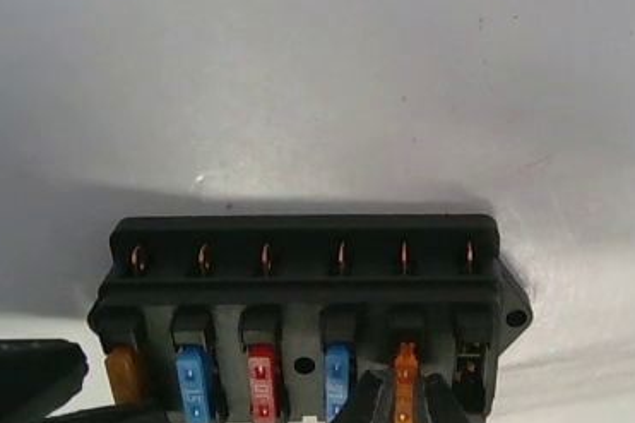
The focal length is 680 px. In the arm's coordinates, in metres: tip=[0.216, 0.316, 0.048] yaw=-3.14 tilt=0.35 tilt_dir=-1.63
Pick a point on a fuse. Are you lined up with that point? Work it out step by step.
Fuse: pixel (404, 362)
Where the gripper would land: (390, 381)
Offset right in the picture ~ 0.003 m
Offset up in the picture ~ 0.004 m
Picture right, in the arm's axes = (cos(yaw), sin(yaw)) = (cos(-3.14), sin(-3.14)) = (-1.000, -0.002)
Picture up, in the arm's axes = (-sin(yaw), cos(yaw)) = (0.002, -1.000)
Move = offset right * picture right + offset up * picture up = 0.003 * (-1.000, -0.002) + 0.004 * (0.002, -1.000) = (-0.003, -0.004) m
Goal = tip + move = (0.216, 0.316) + (-0.003, -0.004) = (0.213, 0.312) m
Length of the move = sqrt((-0.003)**2 + (-0.004)**2) = 0.005 m
Lined up (within 0.02 m)? 0.005 < 0.02, so yes
